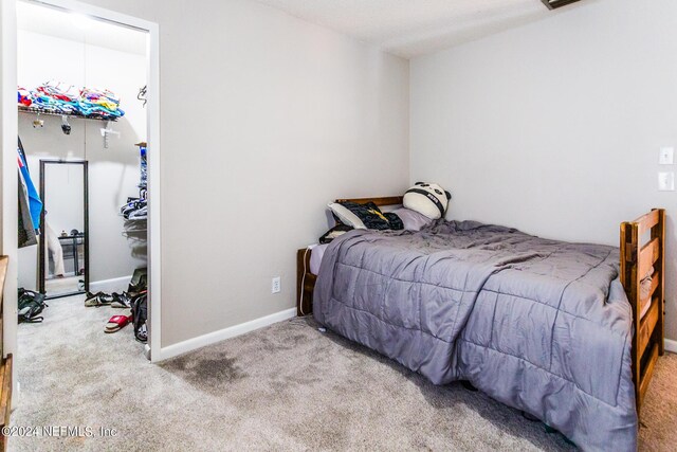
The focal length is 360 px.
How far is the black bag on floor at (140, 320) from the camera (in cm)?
249.6
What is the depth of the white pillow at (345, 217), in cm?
286.7
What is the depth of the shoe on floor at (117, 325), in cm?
269.2
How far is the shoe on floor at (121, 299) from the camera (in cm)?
320.5
